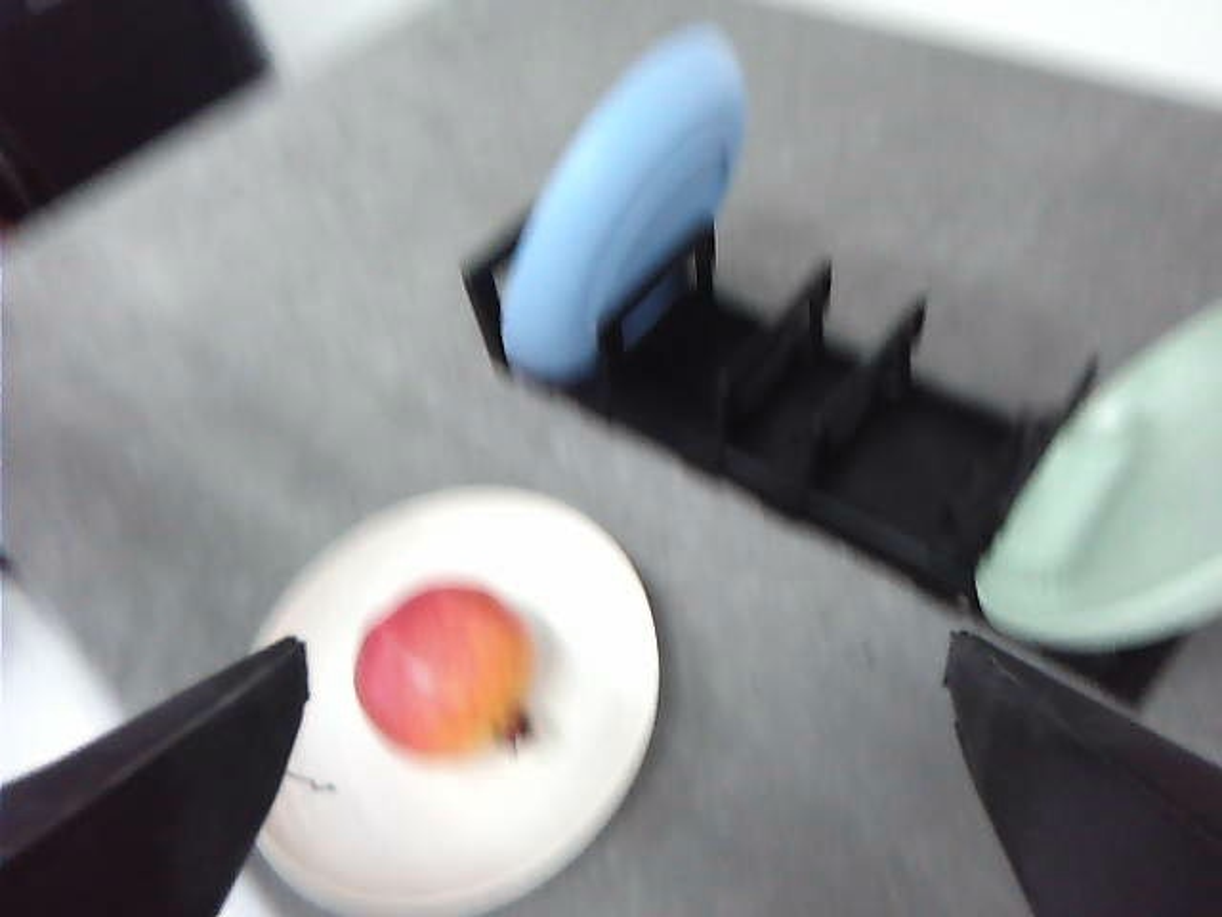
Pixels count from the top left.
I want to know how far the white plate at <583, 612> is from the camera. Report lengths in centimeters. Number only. 44.2
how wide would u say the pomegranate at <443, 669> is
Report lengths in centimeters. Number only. 7.3
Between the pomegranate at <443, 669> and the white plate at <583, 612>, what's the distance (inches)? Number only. 4.2
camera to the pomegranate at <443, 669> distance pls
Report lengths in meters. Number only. 0.348
